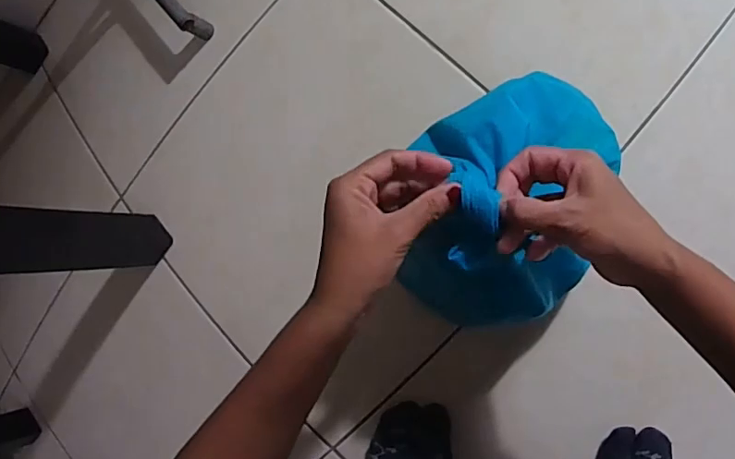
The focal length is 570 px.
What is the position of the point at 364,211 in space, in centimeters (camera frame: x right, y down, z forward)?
(-0.2, -1.1, 35.4)

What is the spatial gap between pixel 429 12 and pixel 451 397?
15.73 inches

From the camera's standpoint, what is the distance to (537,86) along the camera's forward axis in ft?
1.425

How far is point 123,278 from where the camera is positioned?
0.687 m

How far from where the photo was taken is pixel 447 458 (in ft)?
1.808

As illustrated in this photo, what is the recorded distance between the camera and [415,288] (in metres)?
0.519

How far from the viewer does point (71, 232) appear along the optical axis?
36.42 inches

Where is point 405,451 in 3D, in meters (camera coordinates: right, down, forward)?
(0.031, 0.231, 0.555)

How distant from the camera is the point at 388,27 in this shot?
578mm

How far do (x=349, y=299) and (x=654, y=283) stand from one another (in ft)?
0.597

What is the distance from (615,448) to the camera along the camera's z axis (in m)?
0.500

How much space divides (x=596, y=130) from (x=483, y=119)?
4.17 inches

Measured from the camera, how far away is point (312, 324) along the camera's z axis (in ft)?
1.149

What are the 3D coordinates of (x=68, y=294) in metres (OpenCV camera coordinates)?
(-0.491, 0.128, 0.842)

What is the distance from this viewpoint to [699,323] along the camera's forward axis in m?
0.295

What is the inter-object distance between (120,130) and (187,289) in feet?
1.132
